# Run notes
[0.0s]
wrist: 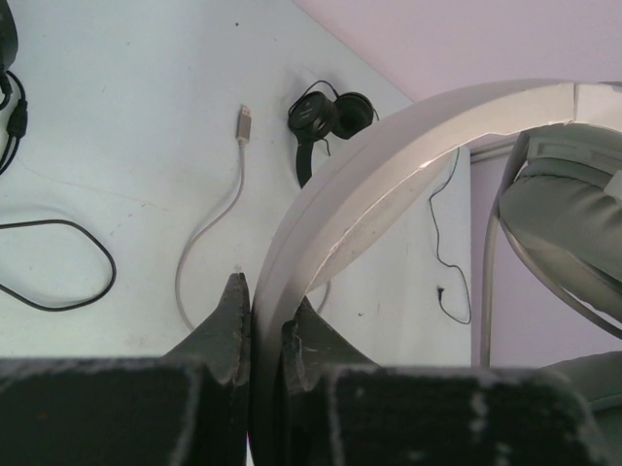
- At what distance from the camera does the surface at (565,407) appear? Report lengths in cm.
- Depth: 3.4 cm.
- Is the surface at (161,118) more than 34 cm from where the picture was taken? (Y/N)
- Y
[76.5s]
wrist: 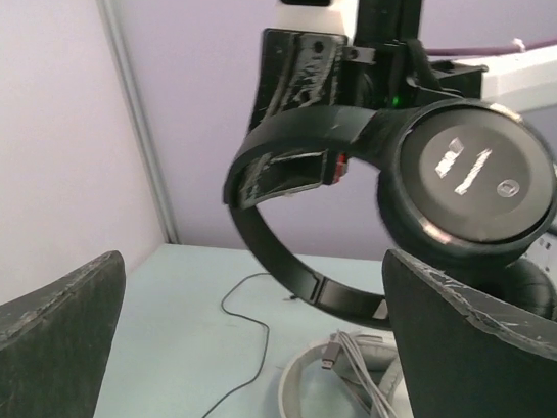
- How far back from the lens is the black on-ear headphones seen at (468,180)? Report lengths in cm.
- Depth: 16.9 cm.
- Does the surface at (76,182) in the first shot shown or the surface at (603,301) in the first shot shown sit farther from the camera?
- That's the surface at (76,182) in the first shot shown.
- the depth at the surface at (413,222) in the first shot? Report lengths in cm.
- Maybe 80.6 cm.
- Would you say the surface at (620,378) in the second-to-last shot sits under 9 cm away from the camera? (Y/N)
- N
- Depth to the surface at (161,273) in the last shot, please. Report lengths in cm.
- That's 97.0 cm.
